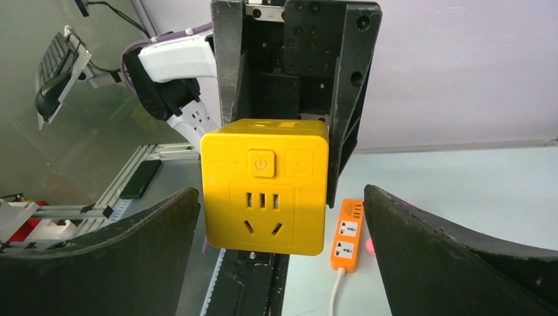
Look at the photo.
Range to pixel (288,38)?
Answer:
Estimated at 195 millimeters.
Give me the depth of pixel (530,157).
Answer:
About 670 millimeters.
Find the real distance, not the image one, between pixel (530,157) and pixel (288,38).
Answer:
Estimated: 763 millimeters.
whats closer to the camera pixel (385,185) or pixel (66,115)
Answer:
Pixel (385,185) is the nearer one.
What's the z-distance of pixel (527,201) from the camera?
Answer:
Maybe 588 millimeters.
Not the pixel distance, the real one: how far is pixel (527,201) from pixel (385,185)?
Answer:
Around 283 millimeters, point to point.
Tell me the distance from the viewpoint to pixel (505,33).
Answer:
Roughly 606 millimeters.
depth from camera for pixel (68,60)
Answer:
I'd estimate 644 millimeters.
